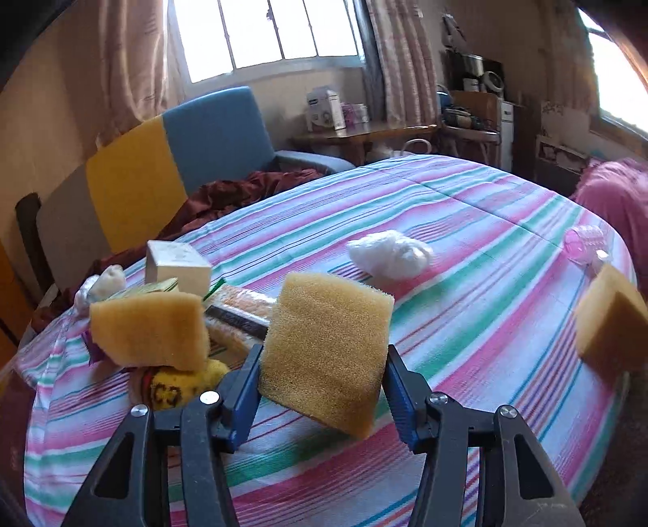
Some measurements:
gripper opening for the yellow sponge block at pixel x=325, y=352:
5.3 centimetres.
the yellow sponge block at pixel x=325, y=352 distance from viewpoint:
10.2 centimetres.
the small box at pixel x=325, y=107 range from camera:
96.0 centimetres.
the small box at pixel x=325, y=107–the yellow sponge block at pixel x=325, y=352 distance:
121.1 centimetres.
